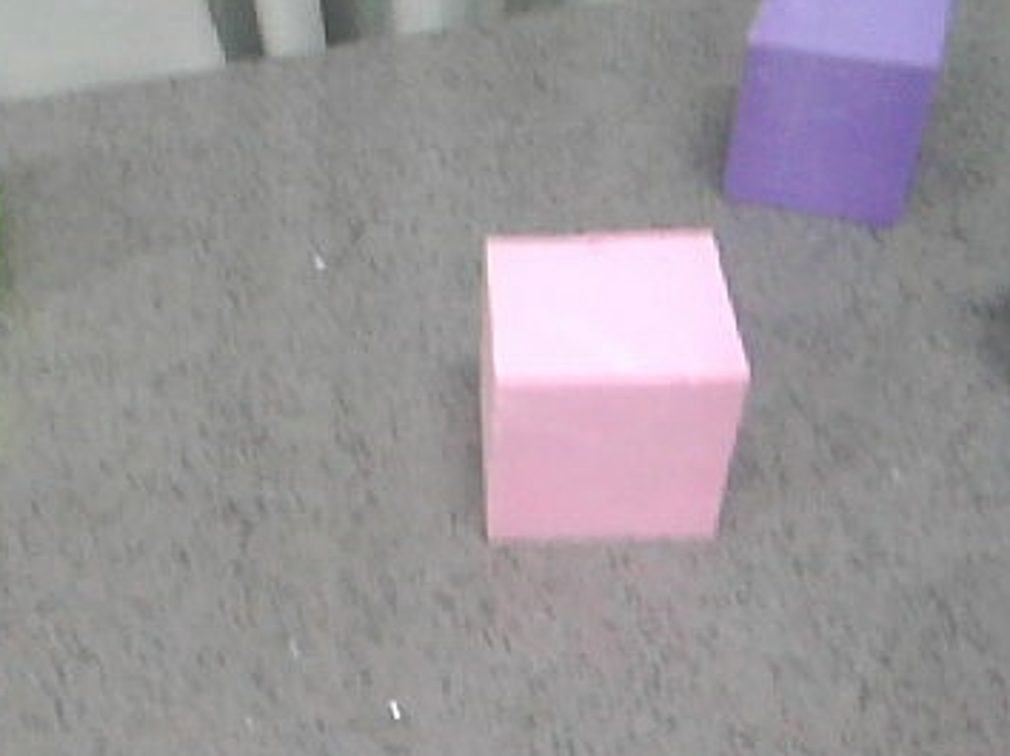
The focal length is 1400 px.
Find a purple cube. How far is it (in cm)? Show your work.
Position in the image: (848, 41)
Endpoints: (746, 70), (931, 105)
Span in the image = √((931 - 746)² + (105 - 70)²) = 188 px
Physical span ≈ 5.8 cm
Distance from the camera = focal length × physical span / span in the image = 1400 × 5.8 / 188 = 43.2 cm
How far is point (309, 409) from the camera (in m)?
0.420
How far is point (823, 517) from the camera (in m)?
0.386
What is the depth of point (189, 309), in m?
0.454
